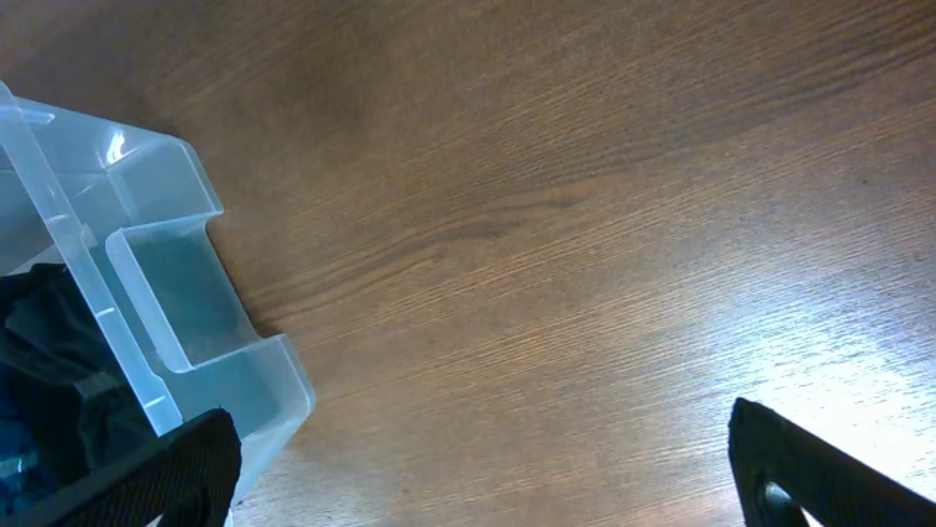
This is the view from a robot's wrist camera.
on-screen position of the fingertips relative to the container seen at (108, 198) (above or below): below
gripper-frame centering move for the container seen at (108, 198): left 0.283 metres, then down 0.038 metres
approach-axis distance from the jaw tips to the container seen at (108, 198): 0.285 metres
